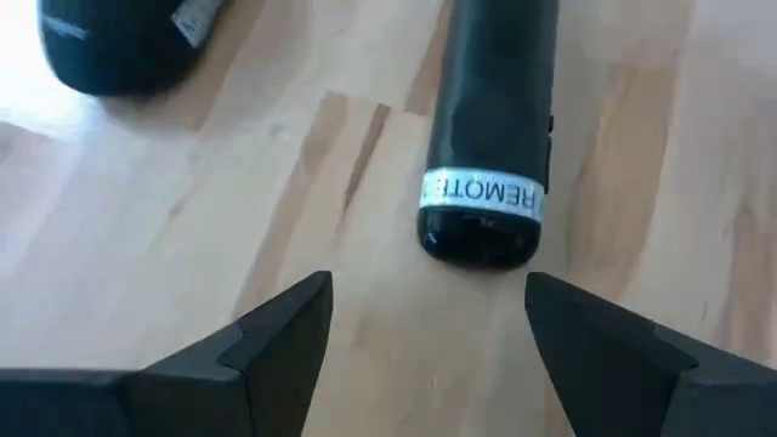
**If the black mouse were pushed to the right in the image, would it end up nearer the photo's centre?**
Yes.

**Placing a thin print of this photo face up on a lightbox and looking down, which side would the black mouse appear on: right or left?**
Left.

